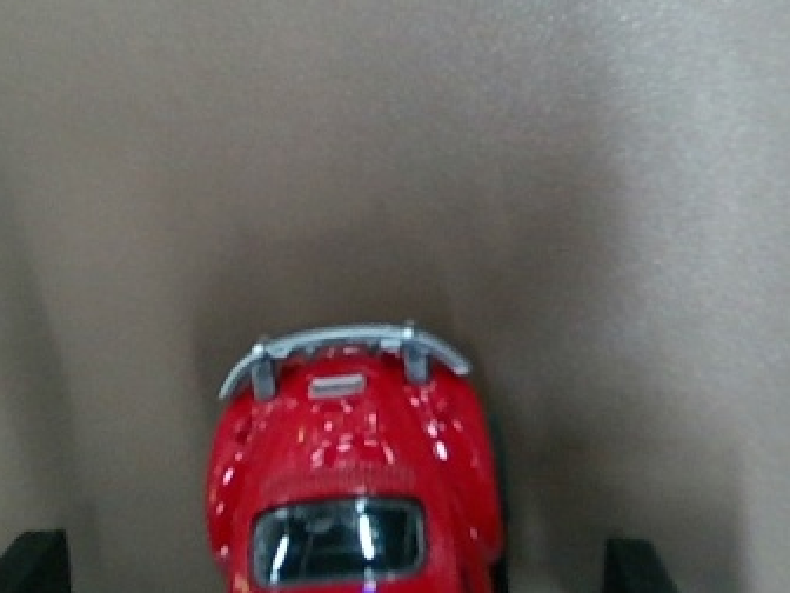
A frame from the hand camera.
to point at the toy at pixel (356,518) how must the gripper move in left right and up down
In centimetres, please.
Move 0.4 centimetres right and 2.6 centimetres up to align with the toy at pixel (356,518).

